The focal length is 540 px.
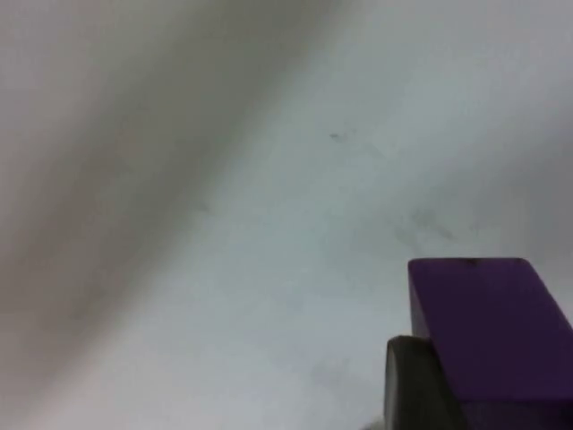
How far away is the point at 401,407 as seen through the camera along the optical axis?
0.086 meters

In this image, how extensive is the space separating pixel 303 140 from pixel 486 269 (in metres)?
0.133

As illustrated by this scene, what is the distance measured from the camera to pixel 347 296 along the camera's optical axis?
0.247m

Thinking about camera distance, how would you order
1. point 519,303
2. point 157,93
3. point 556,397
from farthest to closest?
point 157,93, point 519,303, point 556,397

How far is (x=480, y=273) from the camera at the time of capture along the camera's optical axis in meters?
0.134

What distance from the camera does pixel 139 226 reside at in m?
0.263

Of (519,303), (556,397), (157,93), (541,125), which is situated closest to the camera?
(556,397)

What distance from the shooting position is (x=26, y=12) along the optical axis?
273 mm

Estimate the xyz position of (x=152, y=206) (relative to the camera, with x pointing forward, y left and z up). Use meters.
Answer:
(0.262, 0.064, 0.012)

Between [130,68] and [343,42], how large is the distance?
10.2cm

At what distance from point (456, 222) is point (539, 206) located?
34mm

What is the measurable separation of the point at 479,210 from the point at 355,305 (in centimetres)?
6.8

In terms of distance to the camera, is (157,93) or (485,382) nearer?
(485,382)

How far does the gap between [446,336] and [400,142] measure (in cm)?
14.4

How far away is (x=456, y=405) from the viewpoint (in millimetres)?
85

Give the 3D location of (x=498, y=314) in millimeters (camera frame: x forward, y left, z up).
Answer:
(119, -46, -18)

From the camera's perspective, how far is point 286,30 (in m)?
0.252

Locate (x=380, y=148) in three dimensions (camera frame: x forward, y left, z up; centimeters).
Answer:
(24.4, -4.3, 3.7)

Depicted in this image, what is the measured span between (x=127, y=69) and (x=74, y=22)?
0.036 meters

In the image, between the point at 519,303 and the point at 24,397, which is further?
the point at 24,397

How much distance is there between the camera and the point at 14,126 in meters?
0.274

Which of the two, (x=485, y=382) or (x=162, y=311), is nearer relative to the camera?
(x=485, y=382)

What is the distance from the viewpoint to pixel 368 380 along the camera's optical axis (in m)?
0.245
